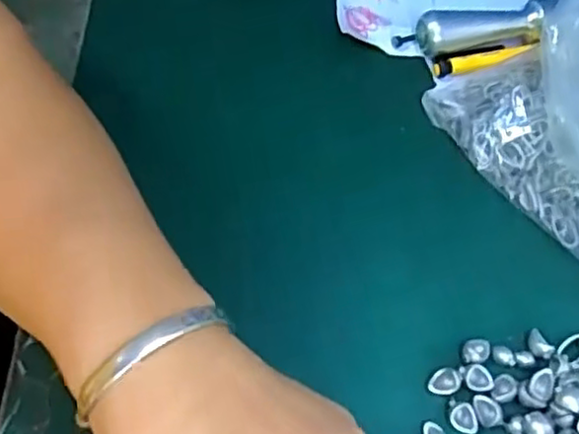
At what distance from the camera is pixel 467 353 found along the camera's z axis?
0.272m

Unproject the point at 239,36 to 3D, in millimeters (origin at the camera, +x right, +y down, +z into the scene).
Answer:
(-26, -94, 348)

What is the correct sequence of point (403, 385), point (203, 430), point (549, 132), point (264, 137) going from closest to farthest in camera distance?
point (203, 430) → point (403, 385) → point (549, 132) → point (264, 137)

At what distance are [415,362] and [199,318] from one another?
10.5 cm

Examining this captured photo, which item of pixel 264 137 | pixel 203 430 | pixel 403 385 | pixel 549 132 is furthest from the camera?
pixel 264 137

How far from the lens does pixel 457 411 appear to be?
262 mm

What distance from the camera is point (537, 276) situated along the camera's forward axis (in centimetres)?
29.5

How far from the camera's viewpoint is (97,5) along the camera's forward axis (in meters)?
0.337

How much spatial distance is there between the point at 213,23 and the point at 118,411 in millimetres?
221

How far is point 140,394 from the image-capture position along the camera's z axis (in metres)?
0.195

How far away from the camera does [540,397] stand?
26.4 cm

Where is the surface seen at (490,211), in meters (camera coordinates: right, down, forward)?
(0.093, -0.003, 0.310)

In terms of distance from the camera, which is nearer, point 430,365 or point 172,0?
point 430,365

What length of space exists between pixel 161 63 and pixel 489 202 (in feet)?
0.581

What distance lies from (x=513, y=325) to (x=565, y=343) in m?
0.022

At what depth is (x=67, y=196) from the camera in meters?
0.232

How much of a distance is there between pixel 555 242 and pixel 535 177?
3.1 cm

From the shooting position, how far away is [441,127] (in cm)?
32.6

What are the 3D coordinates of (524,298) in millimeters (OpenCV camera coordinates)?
(102, 35, 290)

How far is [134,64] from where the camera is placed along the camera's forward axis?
13.31 inches

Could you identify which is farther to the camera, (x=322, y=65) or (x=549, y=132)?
(x=322, y=65)

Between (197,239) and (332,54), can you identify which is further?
(332,54)

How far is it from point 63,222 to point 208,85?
0.459 feet
